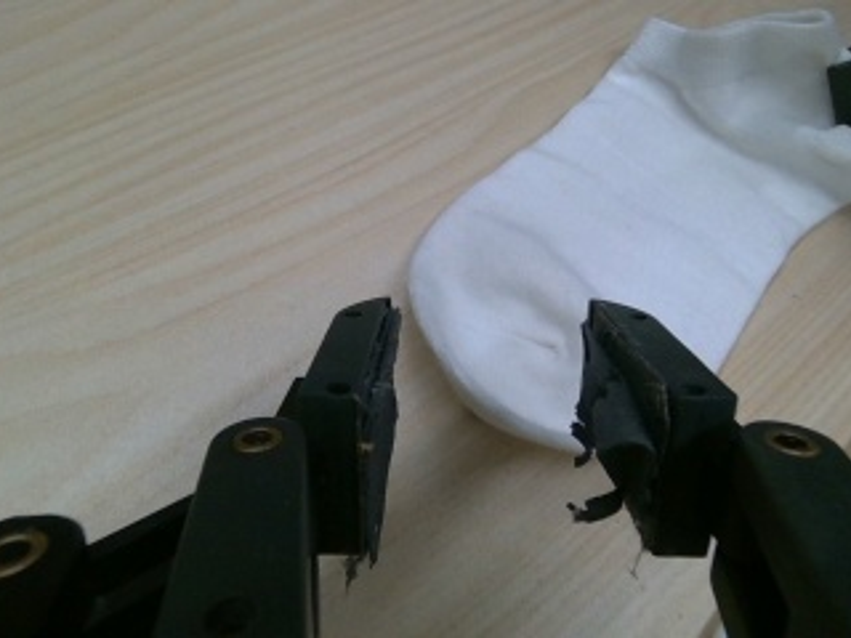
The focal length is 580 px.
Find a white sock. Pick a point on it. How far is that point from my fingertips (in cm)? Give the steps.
Where the fingertips would meet: pixel (490, 357), depth ≈ 11.4 cm
White sock: pixel (647, 213), depth ≈ 17.0 cm
Ahead = object depth - fingertip depth = 17.0 - 11.4 = 5.6 cm
Right of the fingertips ≈ 5.1 cm
Down from the fingertips ≈ -3.9 cm
Distance = sqrt(ahead^2 + right^2 + down^2) = sqrt(5.6^2 + 5.1^2 + (-3.9)^2) = 8.5 cm
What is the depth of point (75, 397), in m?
0.13
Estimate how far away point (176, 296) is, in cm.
14.1
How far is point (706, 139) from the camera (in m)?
0.19
